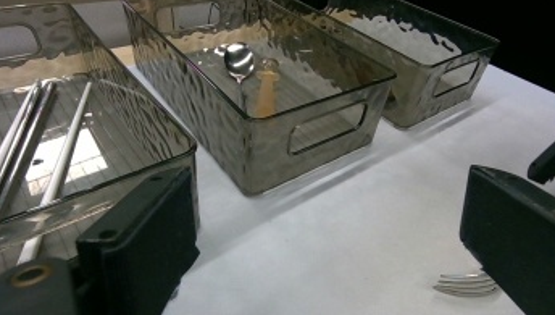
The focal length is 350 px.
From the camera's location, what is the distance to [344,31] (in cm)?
38.5

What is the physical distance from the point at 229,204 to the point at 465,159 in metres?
0.239

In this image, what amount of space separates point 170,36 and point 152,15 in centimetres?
3.3

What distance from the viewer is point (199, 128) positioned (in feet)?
1.037

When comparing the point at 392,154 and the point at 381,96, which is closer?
the point at 381,96

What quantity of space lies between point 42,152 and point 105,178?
0.207 ft

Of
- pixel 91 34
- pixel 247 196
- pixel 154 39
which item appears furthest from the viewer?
pixel 154 39

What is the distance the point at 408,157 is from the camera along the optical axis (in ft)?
1.107

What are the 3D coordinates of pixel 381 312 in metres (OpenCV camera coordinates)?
(0.066, 0.098, 0.216)

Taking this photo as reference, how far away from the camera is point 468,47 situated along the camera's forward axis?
1.390 feet

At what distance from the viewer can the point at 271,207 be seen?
0.276 meters

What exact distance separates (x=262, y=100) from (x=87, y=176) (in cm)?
16.9

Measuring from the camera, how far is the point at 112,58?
0.932ft

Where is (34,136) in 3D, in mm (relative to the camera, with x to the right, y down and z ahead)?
(-205, -18, 309)

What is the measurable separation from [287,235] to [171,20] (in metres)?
0.308

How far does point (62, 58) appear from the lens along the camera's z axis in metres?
0.375

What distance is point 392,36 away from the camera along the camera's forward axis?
1.670 ft

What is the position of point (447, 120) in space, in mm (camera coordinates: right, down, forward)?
(199, -43, 395)

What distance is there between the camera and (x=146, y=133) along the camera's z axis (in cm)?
28.4

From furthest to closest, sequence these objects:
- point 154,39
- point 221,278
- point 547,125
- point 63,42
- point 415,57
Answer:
point 415,57
point 547,125
point 63,42
point 154,39
point 221,278

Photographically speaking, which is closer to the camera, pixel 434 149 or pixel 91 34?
pixel 91 34

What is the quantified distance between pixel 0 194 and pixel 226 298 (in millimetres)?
180

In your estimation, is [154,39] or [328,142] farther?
[154,39]
